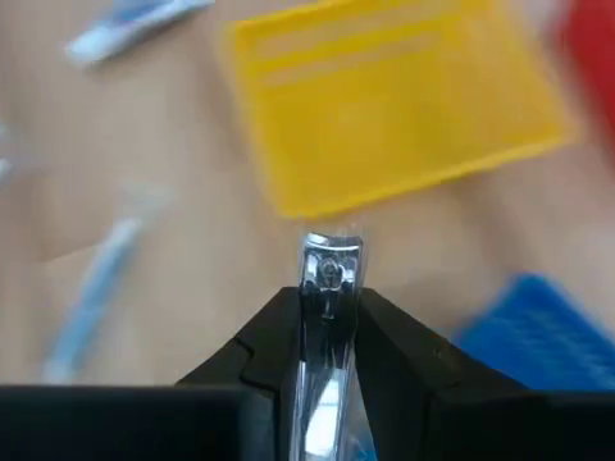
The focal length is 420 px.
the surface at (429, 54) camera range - 27.5cm
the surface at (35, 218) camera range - 24.3cm
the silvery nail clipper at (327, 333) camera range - 10.8cm
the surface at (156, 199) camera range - 25.0cm
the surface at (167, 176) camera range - 25.4cm
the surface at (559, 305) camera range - 19.0cm
